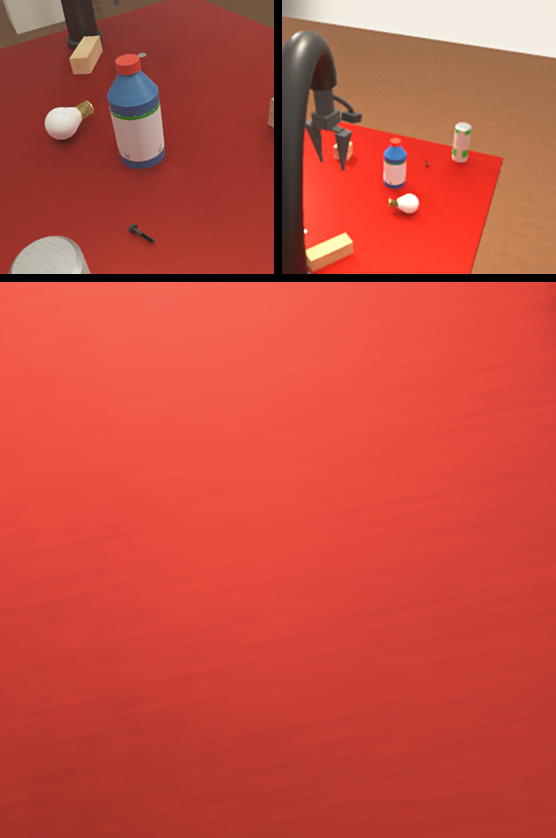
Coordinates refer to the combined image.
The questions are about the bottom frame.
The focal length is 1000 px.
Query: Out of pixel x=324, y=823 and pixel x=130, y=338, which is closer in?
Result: pixel x=130, y=338
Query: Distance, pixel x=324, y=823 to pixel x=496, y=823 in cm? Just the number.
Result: 5
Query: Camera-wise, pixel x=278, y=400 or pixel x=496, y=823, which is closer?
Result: pixel x=278, y=400
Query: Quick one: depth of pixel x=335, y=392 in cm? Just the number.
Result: 25
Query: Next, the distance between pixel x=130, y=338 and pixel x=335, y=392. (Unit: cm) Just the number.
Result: 5
